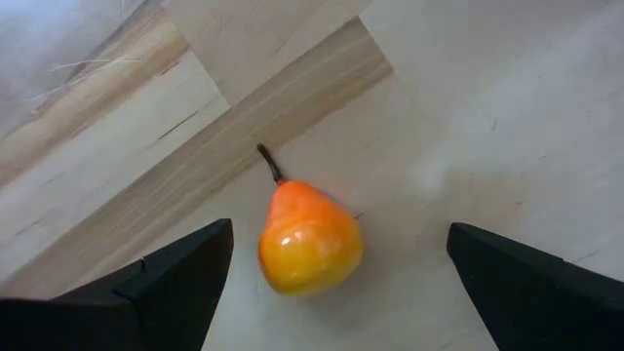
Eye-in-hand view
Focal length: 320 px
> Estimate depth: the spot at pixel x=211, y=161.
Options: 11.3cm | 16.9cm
11.3cm
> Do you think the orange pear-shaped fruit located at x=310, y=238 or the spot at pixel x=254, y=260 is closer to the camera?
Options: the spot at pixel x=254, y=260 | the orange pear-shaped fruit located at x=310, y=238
the orange pear-shaped fruit located at x=310, y=238
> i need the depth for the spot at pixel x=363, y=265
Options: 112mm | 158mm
112mm
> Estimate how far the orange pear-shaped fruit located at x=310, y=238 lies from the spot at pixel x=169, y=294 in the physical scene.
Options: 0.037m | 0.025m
0.037m
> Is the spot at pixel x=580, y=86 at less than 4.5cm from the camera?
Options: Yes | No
No
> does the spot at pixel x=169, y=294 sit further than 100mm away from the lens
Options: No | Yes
No
